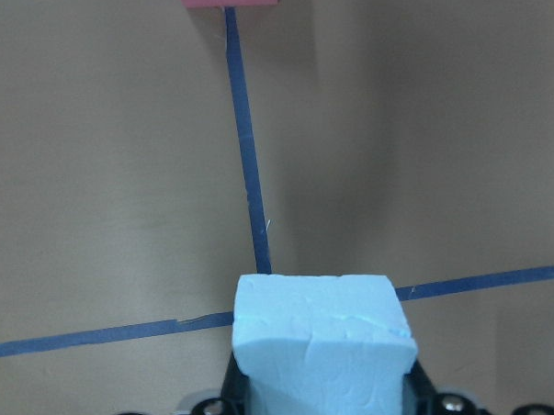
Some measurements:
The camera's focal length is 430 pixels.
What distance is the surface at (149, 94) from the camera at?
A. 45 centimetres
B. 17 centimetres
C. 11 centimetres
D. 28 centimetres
D. 28 centimetres
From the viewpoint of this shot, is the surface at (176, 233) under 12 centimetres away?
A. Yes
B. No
B. No
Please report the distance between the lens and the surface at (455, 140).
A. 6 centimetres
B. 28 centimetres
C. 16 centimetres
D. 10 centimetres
B. 28 centimetres
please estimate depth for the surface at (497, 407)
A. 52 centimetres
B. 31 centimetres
B. 31 centimetres
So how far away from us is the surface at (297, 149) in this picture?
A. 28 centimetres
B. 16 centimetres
A. 28 centimetres
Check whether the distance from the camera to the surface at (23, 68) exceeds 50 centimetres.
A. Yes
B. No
B. No
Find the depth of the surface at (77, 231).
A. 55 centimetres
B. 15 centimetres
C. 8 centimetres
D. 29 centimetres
D. 29 centimetres
